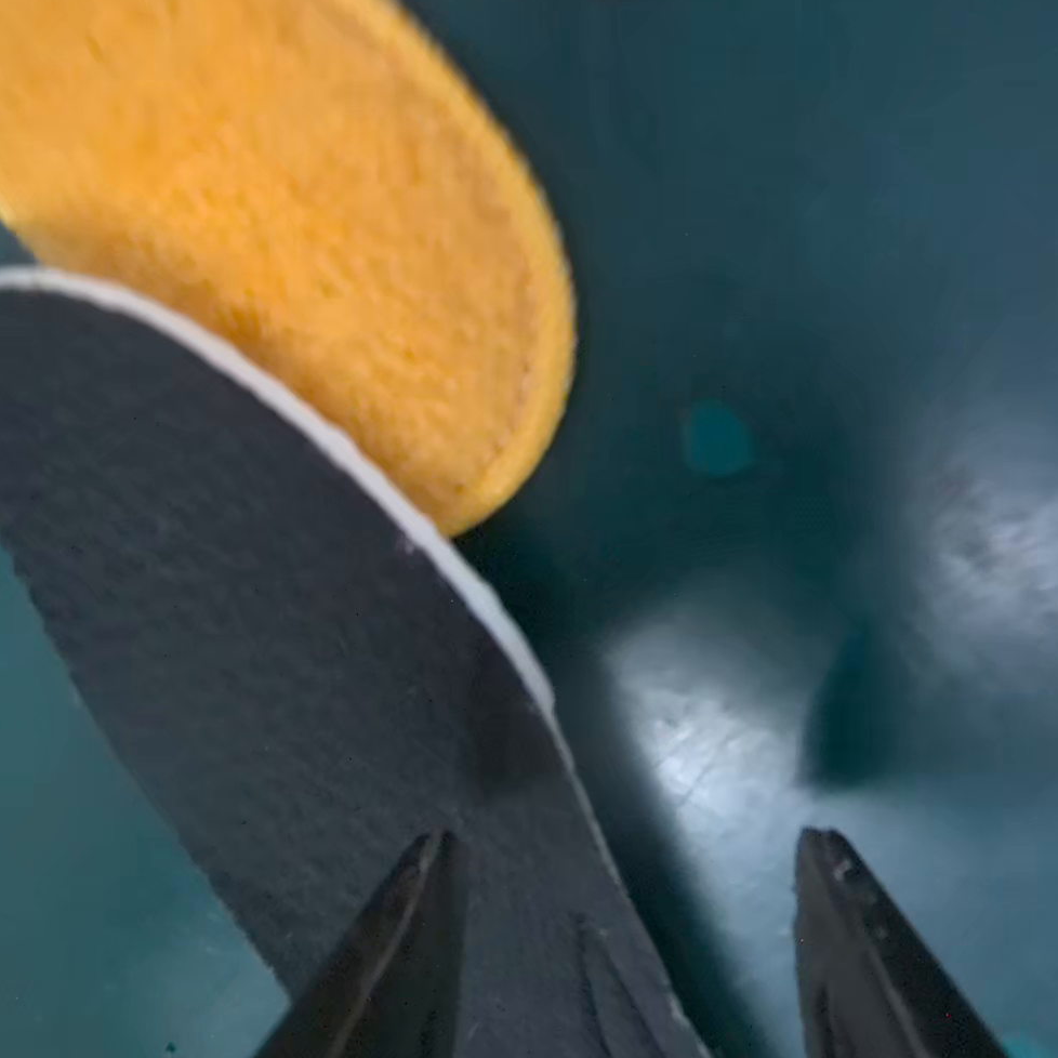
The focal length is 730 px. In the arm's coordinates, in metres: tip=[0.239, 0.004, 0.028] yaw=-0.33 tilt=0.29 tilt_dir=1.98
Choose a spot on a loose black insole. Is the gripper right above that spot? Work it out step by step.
Loose black insole: at (280, 626)
Spot straight below the gripper: (660, 792)
Offset right in the picture ≈ -0.056 m
Offset up in the picture ≈ 0.025 m
Picture right, in the arm's axes = (cos(yaw), sin(yaw)) = (cos(-0.33), sin(-0.33)) = (0.946, -0.324)
Picture up, in the arm's axes = (-sin(yaw), cos(yaw)) = (0.324, 0.946)
Move = offset right * picture right + offset up * picture up = -0.056 * (0.946, -0.324) + 0.025 * (0.324, 0.946) = (-0.045, 0.042) m
Goal = tip + move = (0.239, 0.004) + (-0.045, 0.042) = (0.194, 0.046) m
Distance to move = sqrt((-0.045)^2 + 0.042^2) = 0.062 m
Lined up (within 0.02 m)? 0.062 >= 0.02, so no
